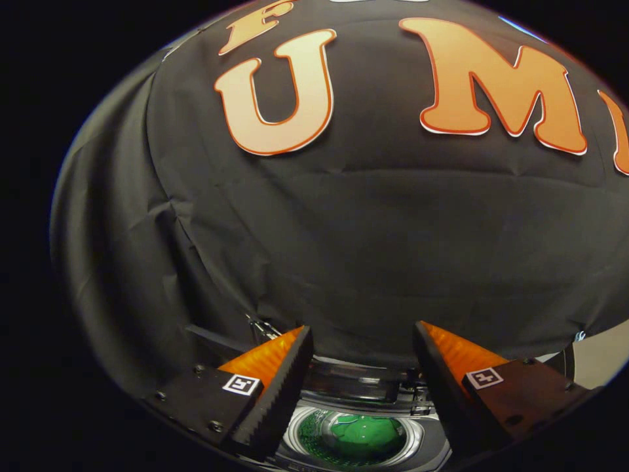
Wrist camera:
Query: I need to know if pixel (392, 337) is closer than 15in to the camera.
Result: Nope
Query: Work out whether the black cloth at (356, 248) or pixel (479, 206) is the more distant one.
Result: The black cloth at (356, 248)
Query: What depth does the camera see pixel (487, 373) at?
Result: About 4.5cm
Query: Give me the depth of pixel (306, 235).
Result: About 55.2cm
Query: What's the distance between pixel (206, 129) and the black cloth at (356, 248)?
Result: About 57.8cm
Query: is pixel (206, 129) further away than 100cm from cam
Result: Nope
